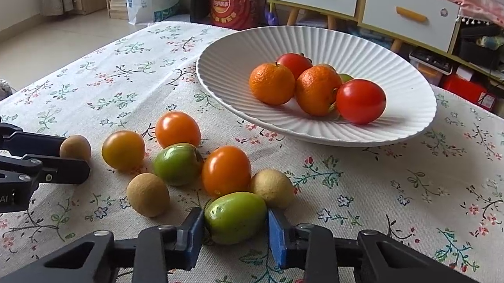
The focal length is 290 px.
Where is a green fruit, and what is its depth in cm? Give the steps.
Pixel: (235, 217)
Opposite edges: (228, 194), (245, 240)
Size in pixels = √((245 - 228)² + (240 - 194)²) = 49 px
True size ≈ 2.6 cm
Distance from the camera = focal length × true size / size in pixels = 290 × 2.6 / 49 = 15.4 cm
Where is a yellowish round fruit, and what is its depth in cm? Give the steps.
Pixel: (272, 188)
Opposite edges: (256, 172), (290, 203)
Size in pixels = √((290 - 256)² + (203 - 172)²) = 46 px
True size ≈ 2.7 cm
Distance from the camera = focal length × true size / size in pixels = 290 × 2.7 / 46 = 17.0 cm
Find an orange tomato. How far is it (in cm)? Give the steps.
Pixel: (227, 170)
Opposite edges: (201, 174), (251, 166)
Size in pixels = √((251 - 201)² + (174 - 166)²) = 51 px
True size ≈ 3.0 cm
Distance from the camera = focal length × true size / size in pixels = 290 × 3.0 / 51 = 17.1 cm
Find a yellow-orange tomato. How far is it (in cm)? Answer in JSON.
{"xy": [124, 149], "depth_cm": 18.7}
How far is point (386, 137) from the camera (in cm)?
16.6
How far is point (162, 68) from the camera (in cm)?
32.0
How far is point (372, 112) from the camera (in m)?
0.19
